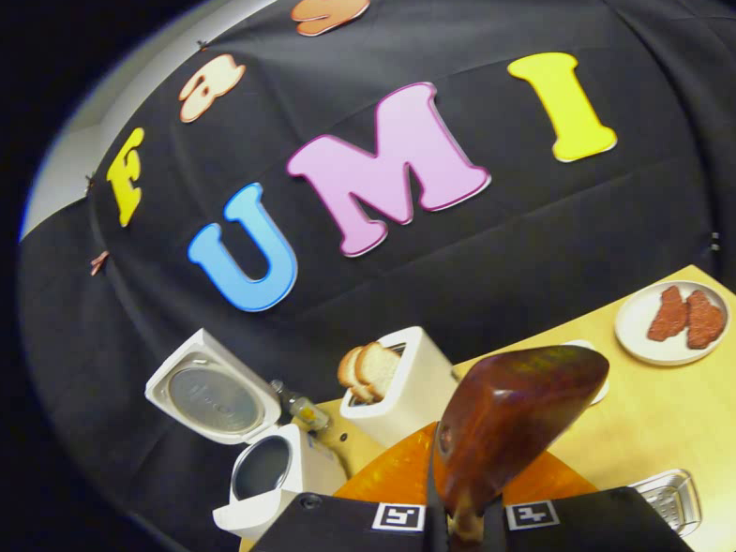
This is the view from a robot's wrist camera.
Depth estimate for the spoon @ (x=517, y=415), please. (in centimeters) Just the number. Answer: 5.1
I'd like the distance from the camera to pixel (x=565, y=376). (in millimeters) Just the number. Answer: 52
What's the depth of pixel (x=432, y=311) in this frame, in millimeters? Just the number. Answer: 664
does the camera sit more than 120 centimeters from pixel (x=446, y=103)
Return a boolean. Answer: false
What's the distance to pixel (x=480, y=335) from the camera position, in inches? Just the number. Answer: 25.8
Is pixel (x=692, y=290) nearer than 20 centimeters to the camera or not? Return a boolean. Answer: false
